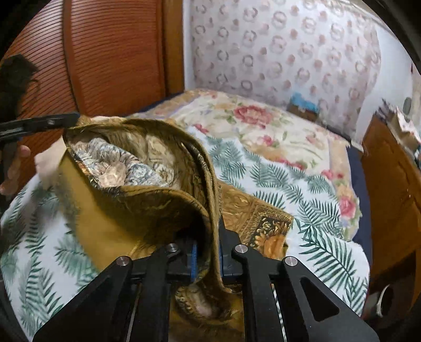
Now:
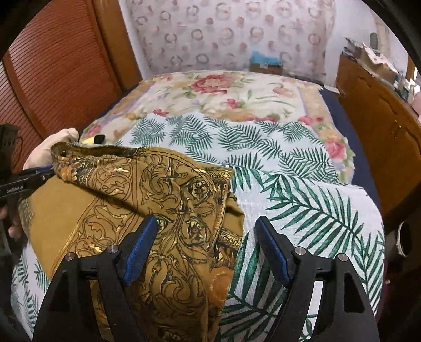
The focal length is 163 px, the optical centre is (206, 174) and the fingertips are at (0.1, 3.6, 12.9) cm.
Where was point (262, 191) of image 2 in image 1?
[299, 232]
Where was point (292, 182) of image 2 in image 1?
[318, 231]
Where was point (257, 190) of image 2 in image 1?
[296, 231]
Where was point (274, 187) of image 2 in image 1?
[306, 232]
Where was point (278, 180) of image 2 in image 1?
[310, 227]
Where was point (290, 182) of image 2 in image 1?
[317, 231]
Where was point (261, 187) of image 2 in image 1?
[298, 230]
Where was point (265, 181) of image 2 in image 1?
[302, 226]
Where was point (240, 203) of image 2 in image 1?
[286, 238]
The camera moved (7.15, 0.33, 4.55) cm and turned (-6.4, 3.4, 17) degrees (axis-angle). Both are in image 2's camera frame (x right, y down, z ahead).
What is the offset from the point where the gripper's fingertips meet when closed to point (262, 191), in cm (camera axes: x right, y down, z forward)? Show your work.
In image 1: (299, 232)
Lens distortion: too large to triangulate
Depth ≈ 13.9 cm
Right of the camera ≈ 5.1 cm
Down from the camera ≈ 1.6 cm
From the fingertips = (right, down, depth) − fingertips = (5.1, 1.6, 13.9) − (0.1, 3.6, 12.9) = (5.0, -2.0, 1.0) cm
Between the fingers? maybe
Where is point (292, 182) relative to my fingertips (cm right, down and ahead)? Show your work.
In image 1: (318, 231)
Lens distortion: too large to triangulate
Depth ≈ 13.8 cm
Right of the camera ≈ 8.2 cm
Down from the camera ≈ 0.8 cm
From the fingertips = (right, down, depth) − fingertips = (8.2, 0.8, 13.8) − (0.1, 3.6, 12.9) = (8.1, -2.8, 0.9) cm
Between the fingers? no
